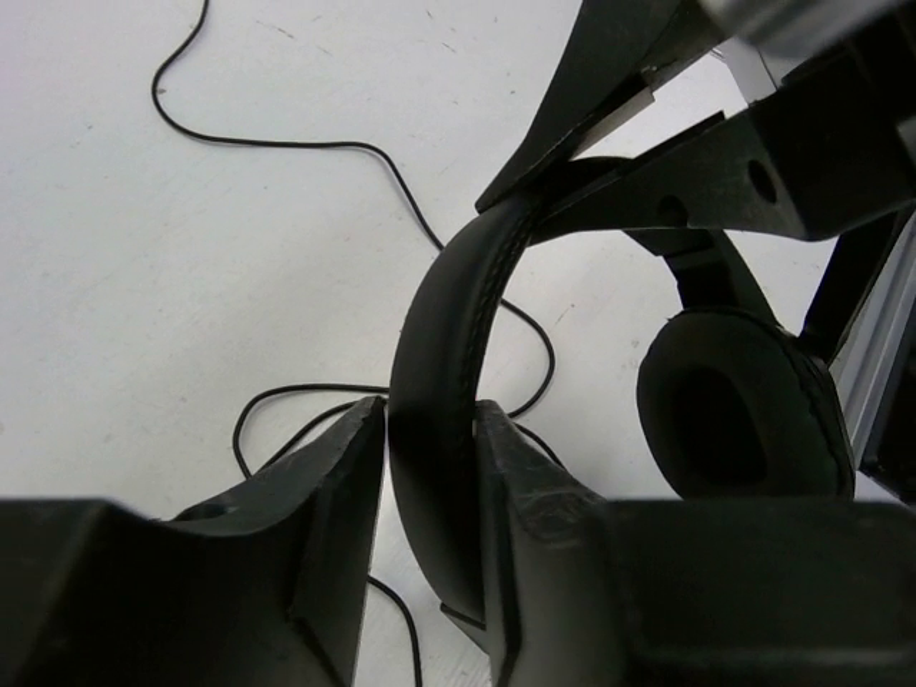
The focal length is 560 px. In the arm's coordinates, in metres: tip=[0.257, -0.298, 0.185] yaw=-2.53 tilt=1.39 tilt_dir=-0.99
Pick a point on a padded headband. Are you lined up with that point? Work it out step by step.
Padded headband: at (452, 311)
Where the gripper would land if lowered straight down: (427, 412)
Gap right in the image ≈ 0.003 m
Gap up in the image ≈ 0.018 m
Image right, in the arm's axes = (cos(yaw), sin(yaw)) = (cos(-2.53), sin(-2.53)) = (-0.819, -0.574)
Image up, in the arm's axes = (-sin(yaw), cos(yaw)) = (0.574, -0.819)
Move = gap right × image right + gap up × image up = 0.003 × (-0.819, -0.574) + 0.018 × (0.574, -0.819) = (0.008, -0.016) m
Target = tip + move = (0.257, -0.298) + (0.008, -0.016) = (0.265, -0.314) m
Length of the move = √(0.008² + (-0.016)²) = 0.018 m
Lined up (within 0.02 m)? 0.018 < 0.02, so yes
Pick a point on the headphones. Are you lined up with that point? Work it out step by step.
Headphones: at (739, 408)
Where the gripper would land if lowered straight down: (427, 412)
Gap right in the image ≈ 0.114 m
Gap up in the image ≈ 0.020 m
Image right, in the arm's axes = (cos(yaw), sin(yaw)) = (cos(-2.53), sin(-2.53)) = (-0.819, -0.574)
Image up, in the arm's axes = (-sin(yaw), cos(yaw)) = (0.574, -0.819)
Move = gap right × image right + gap up × image up = 0.114 × (-0.819, -0.574) + 0.020 × (0.574, -0.819) = (-0.082, -0.082) m
Target = tip + move = (0.257, -0.298) + (-0.082, -0.082) = (0.175, -0.380) m
Length of the move = √((-0.082)² + (-0.082)²) = 0.116 m
Lined up (within 0.02 m)? 0.116 ≥ 0.02, so no
